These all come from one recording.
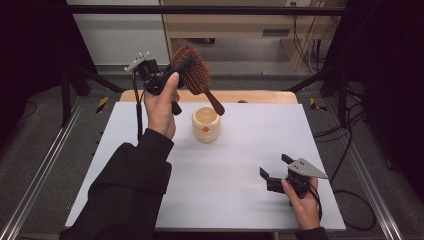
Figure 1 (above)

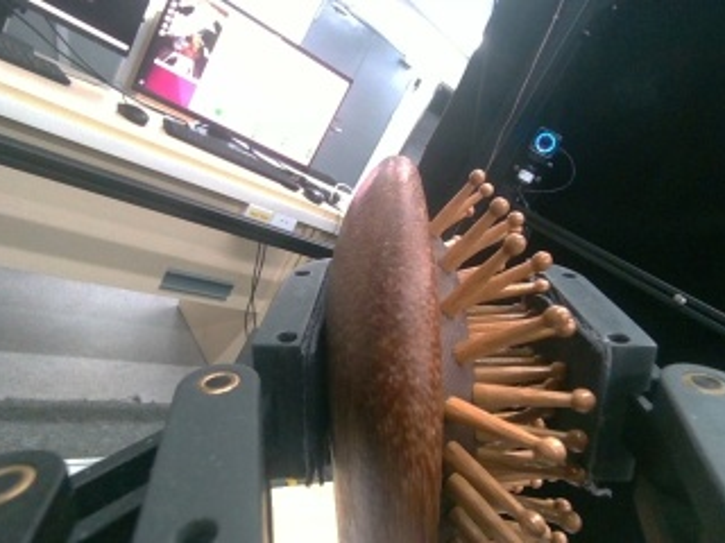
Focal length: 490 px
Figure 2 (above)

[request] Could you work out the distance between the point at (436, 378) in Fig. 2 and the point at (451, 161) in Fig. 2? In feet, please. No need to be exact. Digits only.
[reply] 4
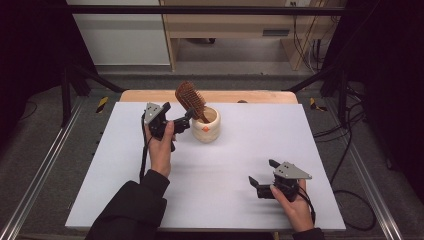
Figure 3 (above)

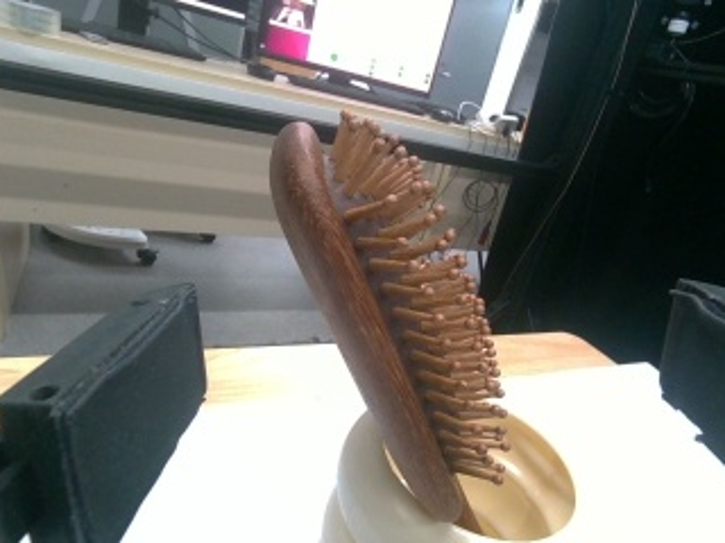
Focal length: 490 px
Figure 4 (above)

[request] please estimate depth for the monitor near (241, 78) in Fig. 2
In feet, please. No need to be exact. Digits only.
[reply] 5
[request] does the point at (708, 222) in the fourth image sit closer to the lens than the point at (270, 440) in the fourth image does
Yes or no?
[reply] No.
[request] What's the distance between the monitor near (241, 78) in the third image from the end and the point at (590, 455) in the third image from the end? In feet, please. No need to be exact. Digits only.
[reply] 6
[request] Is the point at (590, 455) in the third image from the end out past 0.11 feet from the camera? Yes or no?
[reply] Yes.
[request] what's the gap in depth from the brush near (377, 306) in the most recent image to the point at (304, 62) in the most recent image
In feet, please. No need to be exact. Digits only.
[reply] 5
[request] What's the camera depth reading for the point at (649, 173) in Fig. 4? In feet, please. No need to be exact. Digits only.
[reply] 4
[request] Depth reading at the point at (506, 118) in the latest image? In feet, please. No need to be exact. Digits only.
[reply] 5
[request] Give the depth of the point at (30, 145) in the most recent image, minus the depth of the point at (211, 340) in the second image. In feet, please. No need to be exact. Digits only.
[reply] -2
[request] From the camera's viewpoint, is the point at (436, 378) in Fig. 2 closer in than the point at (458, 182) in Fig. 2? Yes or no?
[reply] Yes.
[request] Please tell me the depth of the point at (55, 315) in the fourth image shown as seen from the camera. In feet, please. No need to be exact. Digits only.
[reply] 5
